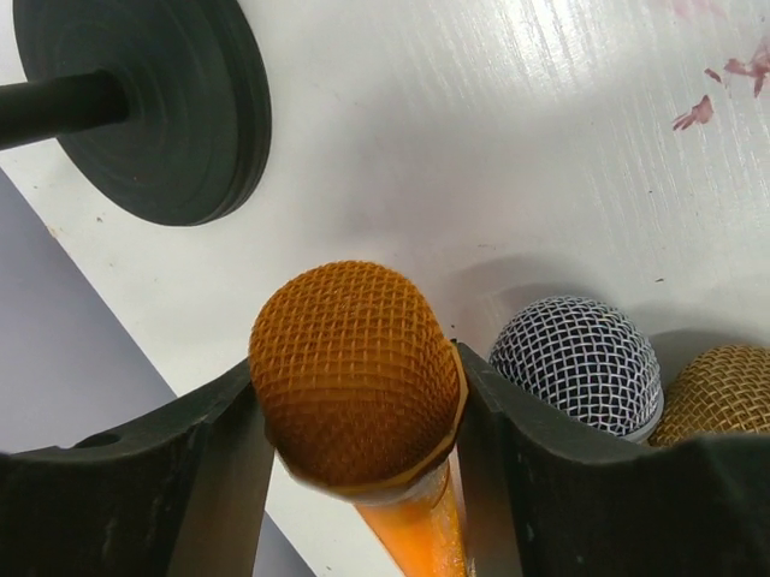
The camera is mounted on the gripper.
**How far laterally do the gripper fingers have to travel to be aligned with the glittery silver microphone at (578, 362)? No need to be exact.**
0.06 m right

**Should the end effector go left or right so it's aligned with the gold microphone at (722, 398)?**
right

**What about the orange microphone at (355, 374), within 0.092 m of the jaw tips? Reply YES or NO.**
YES

